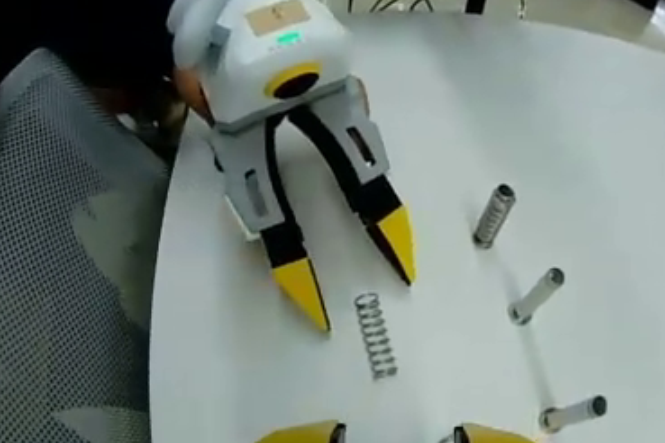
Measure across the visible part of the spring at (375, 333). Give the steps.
Actual size ≈ 5.6 cm
Opposite edges: (365, 293), (386, 377)
Size in pixels = √((386 − 365)² + (377 − 293)²) = 87 px
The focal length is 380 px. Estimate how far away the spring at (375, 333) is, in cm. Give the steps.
Distance from the camera = focal length × actual size ÷ size in pixels = 380 × 5.6 ÷ 87 = 24.5 cm
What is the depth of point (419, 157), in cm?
31.7
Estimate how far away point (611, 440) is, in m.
0.209
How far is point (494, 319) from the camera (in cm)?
24.8
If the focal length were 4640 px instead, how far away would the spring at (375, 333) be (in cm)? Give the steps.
Distance from the camera = focal length × actual size ÷ size in pixels = 4640 × 5.6 ÷ 87 = 298.7 cm
